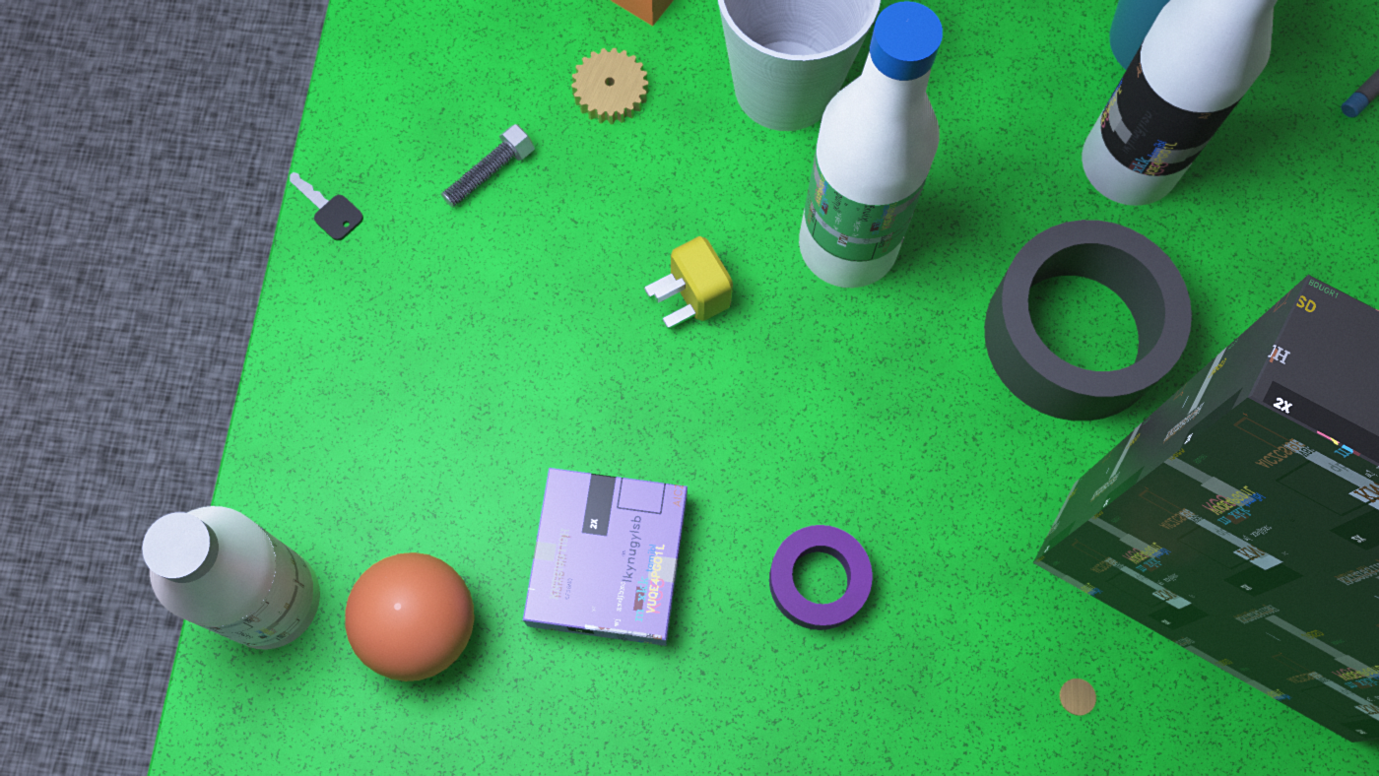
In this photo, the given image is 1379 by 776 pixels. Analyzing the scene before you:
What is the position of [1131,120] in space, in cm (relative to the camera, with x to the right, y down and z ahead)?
(24.4, -14.8, 77.7)

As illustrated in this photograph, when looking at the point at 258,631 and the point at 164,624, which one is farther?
the point at 164,624

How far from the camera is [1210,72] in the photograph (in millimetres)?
709

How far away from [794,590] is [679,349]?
6.24 inches

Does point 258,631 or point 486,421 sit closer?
point 258,631

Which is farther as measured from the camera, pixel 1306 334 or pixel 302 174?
pixel 302 174

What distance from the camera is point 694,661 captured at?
76.5 cm

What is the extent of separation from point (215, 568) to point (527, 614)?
16.9cm

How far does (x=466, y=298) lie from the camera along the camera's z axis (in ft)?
2.716

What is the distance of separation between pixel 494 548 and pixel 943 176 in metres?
0.348

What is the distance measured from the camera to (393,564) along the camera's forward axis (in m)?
0.722

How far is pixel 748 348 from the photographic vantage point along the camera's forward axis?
0.819 m

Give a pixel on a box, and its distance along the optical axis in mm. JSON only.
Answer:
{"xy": [606, 556], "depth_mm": 755}

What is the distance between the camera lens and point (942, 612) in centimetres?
77.4

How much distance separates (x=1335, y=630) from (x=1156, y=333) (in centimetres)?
21.2

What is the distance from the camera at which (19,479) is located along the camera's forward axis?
66.19 inches

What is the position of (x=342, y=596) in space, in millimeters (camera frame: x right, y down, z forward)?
(-192, 115, 774)

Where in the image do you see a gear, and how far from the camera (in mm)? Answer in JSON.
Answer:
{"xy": [610, 86], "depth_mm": 858}

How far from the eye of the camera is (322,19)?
1874 mm
